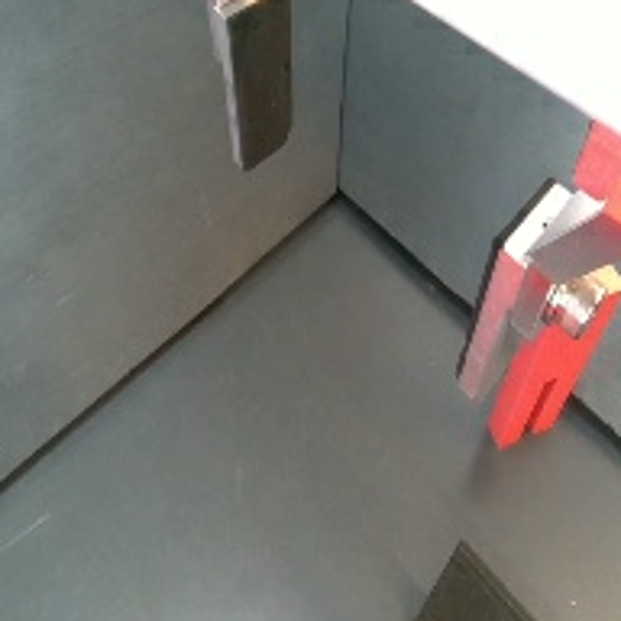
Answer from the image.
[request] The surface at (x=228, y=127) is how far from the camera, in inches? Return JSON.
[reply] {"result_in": 14.5}
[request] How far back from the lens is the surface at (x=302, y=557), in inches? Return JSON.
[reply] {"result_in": 11.0}
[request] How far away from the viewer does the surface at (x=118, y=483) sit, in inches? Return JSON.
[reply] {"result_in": 11.9}
